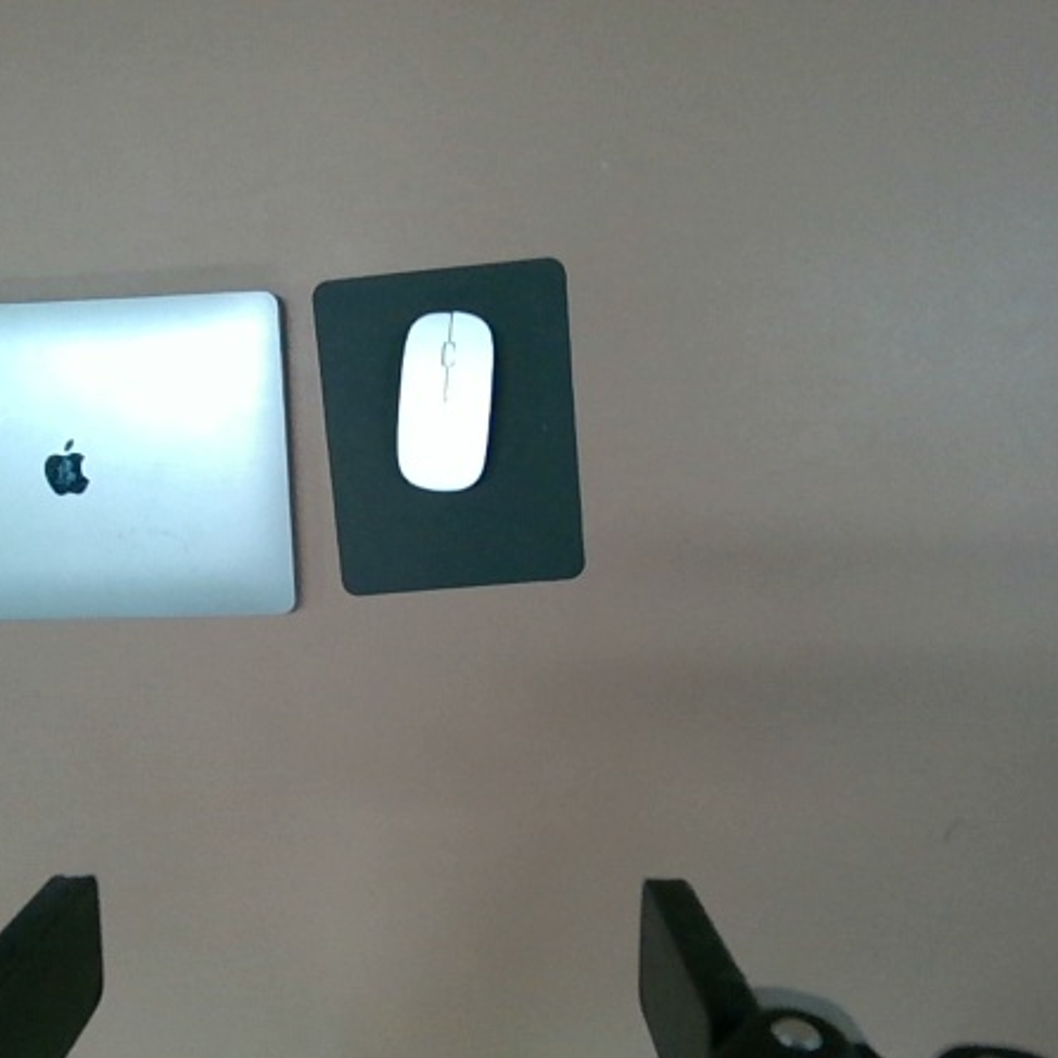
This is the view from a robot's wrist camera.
> Which is longer when measured in real life, the white mouse or the silver laptop?
The silver laptop
> Is the silver laptop to the left or right of the white mouse in the image?
Left
